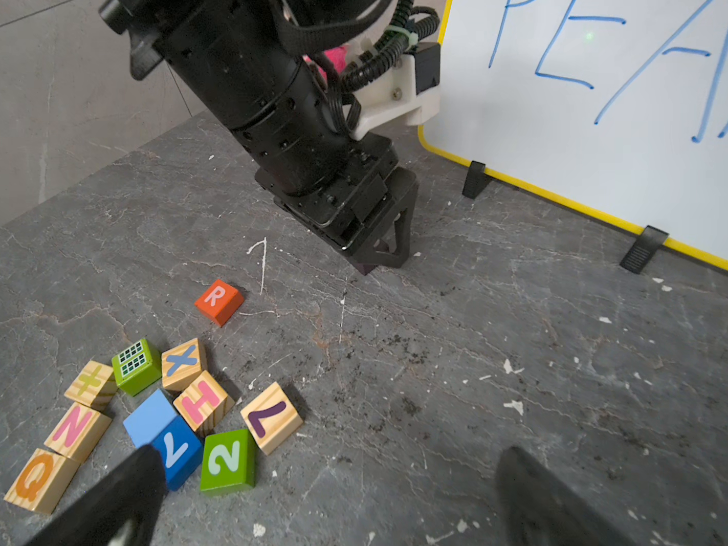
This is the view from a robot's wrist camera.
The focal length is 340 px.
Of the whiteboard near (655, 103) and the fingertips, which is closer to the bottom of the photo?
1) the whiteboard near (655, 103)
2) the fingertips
2) the fingertips
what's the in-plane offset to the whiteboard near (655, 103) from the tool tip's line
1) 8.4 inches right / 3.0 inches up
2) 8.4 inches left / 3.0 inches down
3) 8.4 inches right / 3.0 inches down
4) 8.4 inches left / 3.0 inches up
1) 8.4 inches right / 3.0 inches up
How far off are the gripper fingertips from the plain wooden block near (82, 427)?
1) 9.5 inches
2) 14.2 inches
1) 9.5 inches
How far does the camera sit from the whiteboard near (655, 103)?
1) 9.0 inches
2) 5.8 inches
1) 9.0 inches
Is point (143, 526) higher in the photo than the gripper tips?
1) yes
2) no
2) no
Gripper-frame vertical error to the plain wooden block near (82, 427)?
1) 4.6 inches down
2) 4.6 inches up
1) 4.6 inches down
